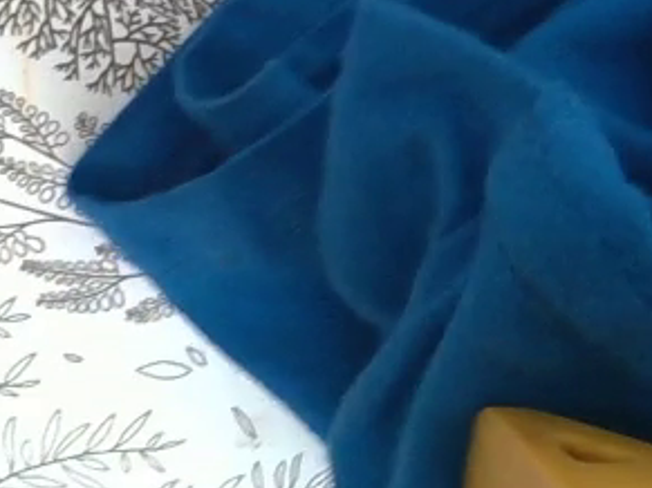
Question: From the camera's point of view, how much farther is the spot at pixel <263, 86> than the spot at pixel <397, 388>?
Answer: 3.3 centimetres

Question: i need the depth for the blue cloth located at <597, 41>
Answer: 12.5 centimetres

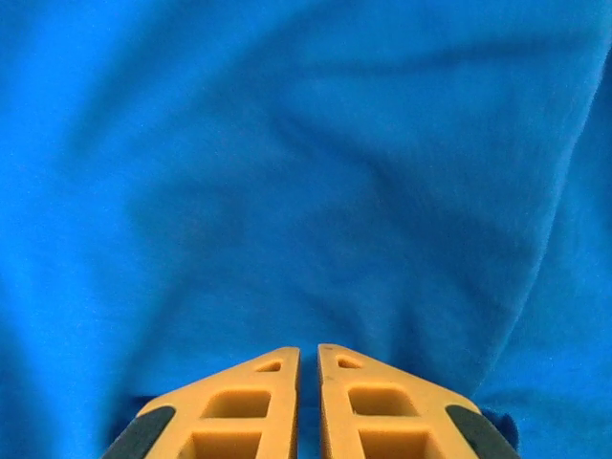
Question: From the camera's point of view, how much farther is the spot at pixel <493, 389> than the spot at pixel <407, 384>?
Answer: 3.7 centimetres

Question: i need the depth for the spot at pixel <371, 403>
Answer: 7.3 centimetres

